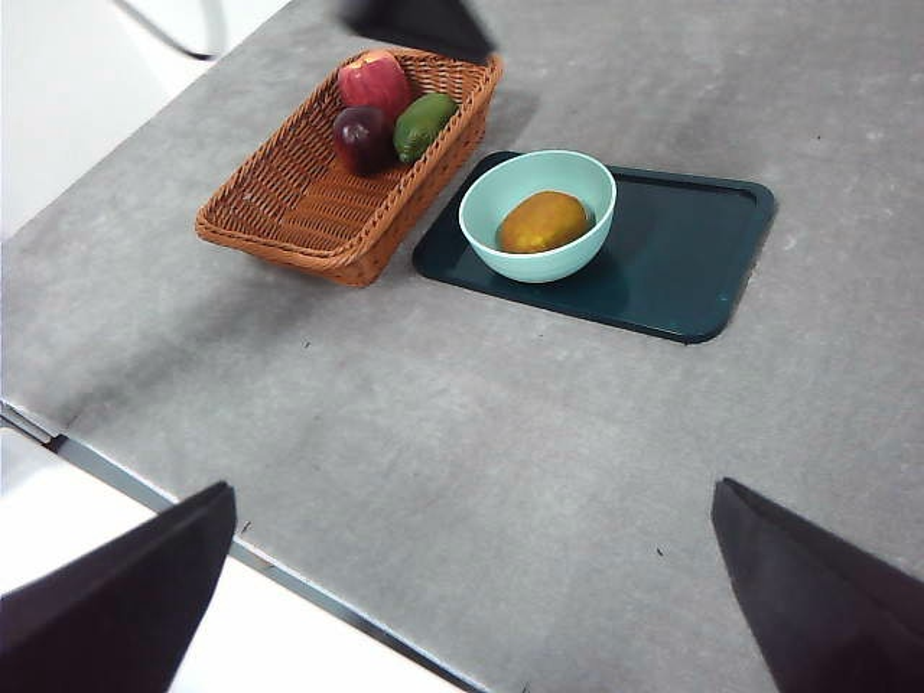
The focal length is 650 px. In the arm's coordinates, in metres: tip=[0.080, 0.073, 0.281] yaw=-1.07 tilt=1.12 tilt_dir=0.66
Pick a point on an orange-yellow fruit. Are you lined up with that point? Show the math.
Orange-yellow fruit: at (543, 221)
Spot straight below the gripper: below the picture
Error right in the picture ≈ -0.008 m
Error up in the picture ≈ 0.339 m
Picture right, in the arm's axes = (cos(yaw), sin(yaw)) = (cos(-1.07), sin(-1.07)) = (0.480, -0.877)
Picture up, in the arm's axes = (-sin(yaw), cos(yaw)) = (0.877, 0.480)
Move = error right · picture right + error up · picture up = -0.008 · (0.480, -0.877) + 0.339 · (0.877, 0.480) = (0.293, 0.170) m
New position = tip + move = (0.080, 0.073) + (0.293, 0.170) = (0.373, 0.243) m
Length of the move = √(0.293² + 0.170²) = 0.339 m
Lined up (within 0.02 m)? 0.339 ≥ 0.02, so no
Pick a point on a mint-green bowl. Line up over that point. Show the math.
Mint-green bowl: at (500, 238)
Spot straight below the gripper: below the picture
Error right in the picture ≈ -0.046 m
Error up in the picture ≈ 0.349 m
Picture right, in the arm's axes = (cos(yaw), sin(yaw)) = (cos(-1.07), sin(-1.07)) = (0.480, -0.877)
Picture up, in the arm's axes = (-sin(yaw), cos(yaw)) = (0.877, 0.480)
Move = error right · picture right + error up · picture up = -0.046 · (0.480, -0.877) + 0.349 · (0.877, 0.480) = (0.284, 0.208) m
New position = tip + move = (0.080, 0.073) + (0.284, 0.208) = (0.364, 0.281) m
Length of the move = √(0.284² + 0.208²) = 0.352 m
Lined up before the move (within 0.02 m)? 0.352 ≥ 0.02, so no
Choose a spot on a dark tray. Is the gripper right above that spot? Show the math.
Dark tray: at (679, 260)
Spot straight below the gripper: below the picture
Error right in the picture ≈ 0.085 m
Error up in the picture ≈ 0.317 m
Picture right, in the arm's axes = (cos(yaw), sin(yaw)) = (cos(-1.07), sin(-1.07)) = (0.480, -0.877)
Picture up, in the arm's axes = (-sin(yaw), cos(yaw)) = (0.877, 0.480)
Move = error right · picture right + error up · picture up = 0.085 · (0.480, -0.877) + 0.317 · (0.877, 0.480) = (0.319, 0.078) m
New position = tip + move = (0.080, 0.073) + (0.319, 0.078) = (0.399, 0.151) m
Length of the move = √(0.319² + 0.078²) = 0.328 m
Lined up (within 0.02 m)? 0.328 ≥ 0.02, so no
